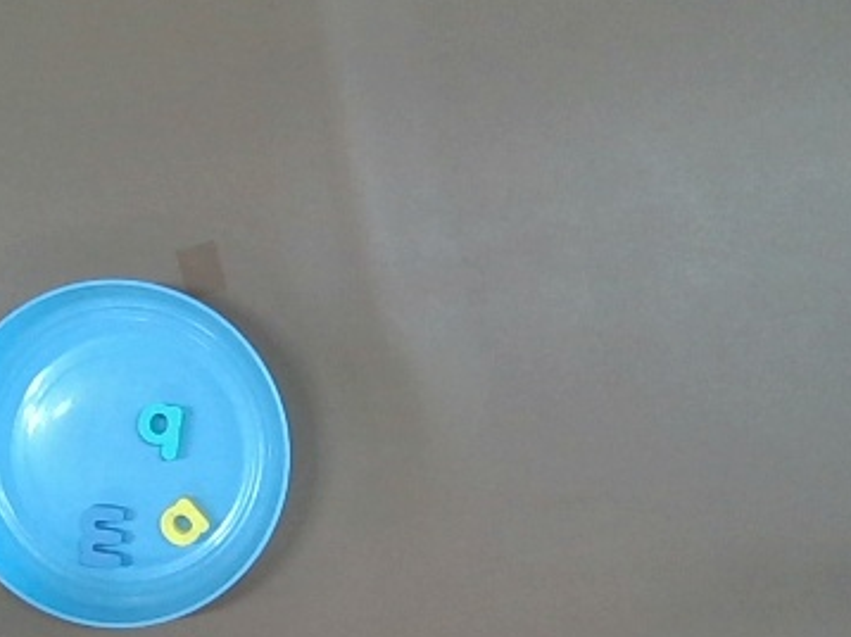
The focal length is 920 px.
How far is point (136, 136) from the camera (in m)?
0.538
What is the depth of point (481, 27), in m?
0.530
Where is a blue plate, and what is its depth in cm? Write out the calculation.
Pixel: (115, 433)
Edges: (116, 281), (116, 626)
Apparent size = 626 - 281 = 345 px
True size ~ 19.8 cm
Depth = focal length * true size / apparent size = 920 * 19.8 / 345 = 52.8 cm
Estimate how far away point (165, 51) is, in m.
0.535
